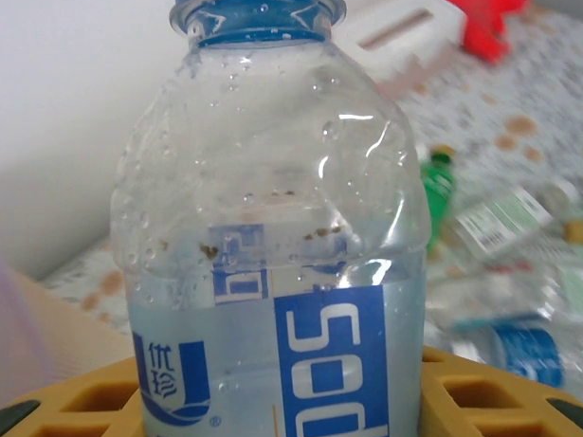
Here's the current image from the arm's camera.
The spot at column 21, row 49 to the spot at column 288, row 148, how far in cm? Format: JSON
=> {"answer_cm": 47.9}
Give an estimate of the distance between the spot at column 73, row 26 and the spot at column 19, row 411. Report lengths in cm. Format: JSON
=> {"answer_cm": 47.9}
If you measured from the camera, would the spot at column 73, row 26 or the spot at column 486, row 138 be closer? Format: JSON
=> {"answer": "spot at column 73, row 26"}
Compared with the spot at column 21, row 49, is the spot at column 19, row 411 closer to the camera? Format: JSON
=> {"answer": true}
Depth reading at the spot at column 375, row 229 in cm? Format: JSON
=> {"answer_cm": 6.2}
